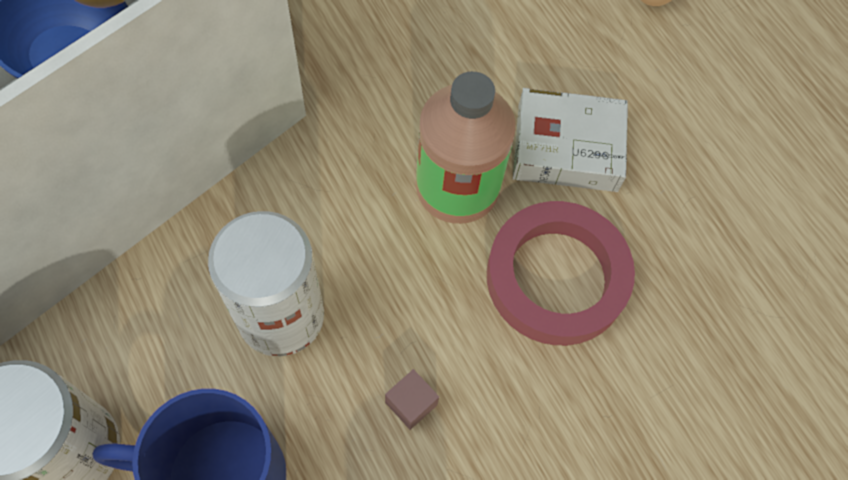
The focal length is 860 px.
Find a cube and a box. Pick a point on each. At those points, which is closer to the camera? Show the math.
Cube: at (411, 399), depth ≈ 61.1 cm
Box: at (571, 140), depth ≈ 70.1 cm
Compare the depths: 61.1 < 70.1
Answer: cube
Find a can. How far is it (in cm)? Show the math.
Position in the image: (268, 282)
Opposite edges: (226, 305), (313, 261)
Size in pixels = √((313 - 226)² + (305 - 261)²) = 97 px
Physical size ≈ 6.1 cm
Depth = focal length · physical size / size in pixels = 860 · 6.1 / 97 = 54.1 cm
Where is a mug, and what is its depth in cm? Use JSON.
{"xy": [200, 442], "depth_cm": 61.7}
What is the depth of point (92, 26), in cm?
64.9
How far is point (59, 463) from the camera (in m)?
0.522
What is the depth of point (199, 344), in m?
0.650
